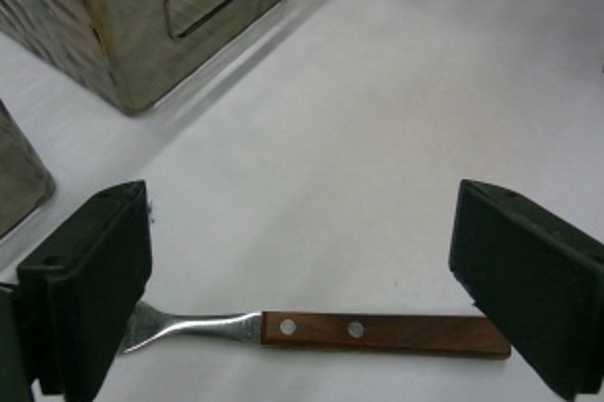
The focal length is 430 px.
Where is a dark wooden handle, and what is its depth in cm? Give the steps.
Pixel: (464, 337)
Edges: (385, 350), (387, 315)
Span in pixels = sqrt((387 - 385)^2 + (350 - 315)^2) = 35 px
Physical span ≈ 1.3 cm
Distance from the camera = focal length * physical span / span in pixels = 430 * 1.3 / 35 = 16.0 cm
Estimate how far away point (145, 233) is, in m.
0.091
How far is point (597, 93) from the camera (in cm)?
25.5
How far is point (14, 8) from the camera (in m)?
0.225
